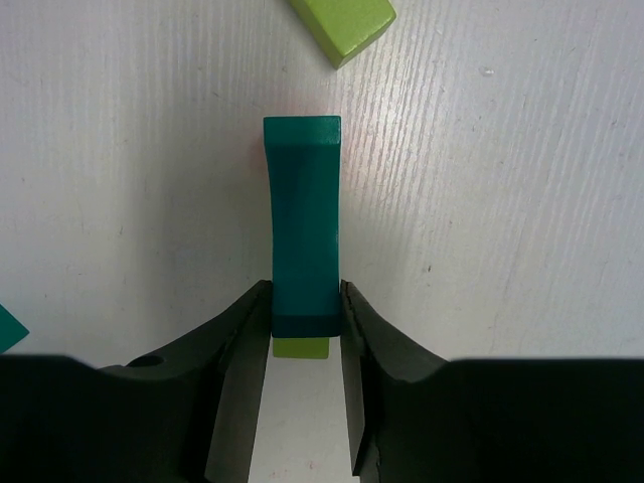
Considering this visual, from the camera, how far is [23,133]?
0.546 ft

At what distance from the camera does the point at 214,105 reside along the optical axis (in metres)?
0.17

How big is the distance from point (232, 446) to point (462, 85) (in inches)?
6.30

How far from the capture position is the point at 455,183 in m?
0.18

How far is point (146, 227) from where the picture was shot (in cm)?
17.9

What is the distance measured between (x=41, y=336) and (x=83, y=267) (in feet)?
0.15

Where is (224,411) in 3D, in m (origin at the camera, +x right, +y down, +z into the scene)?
(-0.020, 0.033, 0.079)

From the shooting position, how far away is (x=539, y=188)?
0.18 m

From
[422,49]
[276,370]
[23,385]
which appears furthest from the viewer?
[276,370]

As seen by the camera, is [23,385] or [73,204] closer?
[23,385]

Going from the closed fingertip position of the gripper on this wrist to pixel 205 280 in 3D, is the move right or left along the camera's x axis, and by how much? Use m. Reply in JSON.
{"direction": "left", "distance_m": 0.049}

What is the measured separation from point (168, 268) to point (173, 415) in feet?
0.46

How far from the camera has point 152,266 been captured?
18.4 cm

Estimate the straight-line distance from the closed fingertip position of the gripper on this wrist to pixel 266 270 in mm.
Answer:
42

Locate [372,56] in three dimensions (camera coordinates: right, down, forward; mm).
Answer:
(21, -79, 163)

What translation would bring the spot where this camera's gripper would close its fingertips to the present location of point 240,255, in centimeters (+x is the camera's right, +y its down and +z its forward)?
(-3.2, -1.3, 3.4)

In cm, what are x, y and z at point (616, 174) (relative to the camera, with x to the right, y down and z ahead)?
(13.5, -3.4, 17.9)

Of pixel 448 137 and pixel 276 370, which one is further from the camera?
pixel 276 370

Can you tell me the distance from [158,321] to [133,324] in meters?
0.01

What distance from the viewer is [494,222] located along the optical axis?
0.602 feet

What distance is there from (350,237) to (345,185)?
0.080ft

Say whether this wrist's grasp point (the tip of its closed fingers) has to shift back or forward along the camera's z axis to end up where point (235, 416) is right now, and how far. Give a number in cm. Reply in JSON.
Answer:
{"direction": "back", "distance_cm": 6.0}

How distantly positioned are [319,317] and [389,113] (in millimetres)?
92

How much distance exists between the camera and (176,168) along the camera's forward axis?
17.2cm

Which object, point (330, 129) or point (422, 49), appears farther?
point (422, 49)

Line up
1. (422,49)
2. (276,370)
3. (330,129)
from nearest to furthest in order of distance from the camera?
(330,129), (422,49), (276,370)

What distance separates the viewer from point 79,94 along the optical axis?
16.3 centimetres
